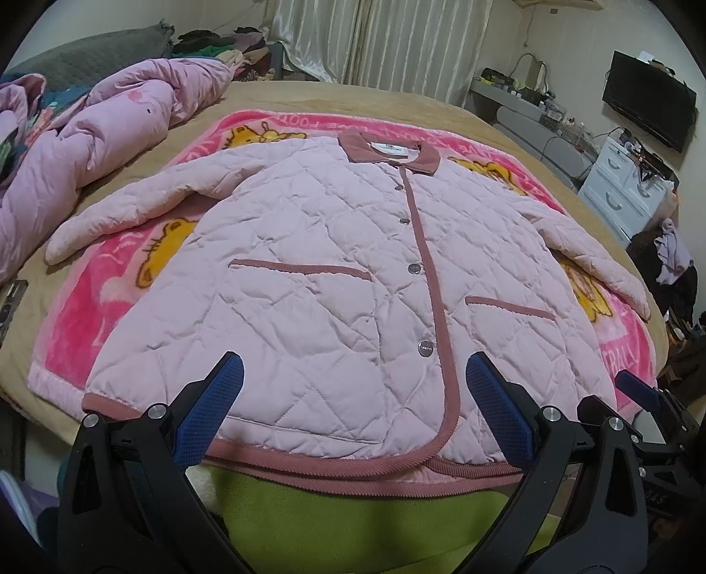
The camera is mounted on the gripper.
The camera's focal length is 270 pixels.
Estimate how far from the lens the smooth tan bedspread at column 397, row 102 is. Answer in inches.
46.7 in.
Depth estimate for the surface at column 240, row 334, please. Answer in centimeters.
Somewhere near 19.5 cm.
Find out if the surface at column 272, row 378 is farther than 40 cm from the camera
Nope.
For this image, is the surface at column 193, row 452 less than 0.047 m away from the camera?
Nope.
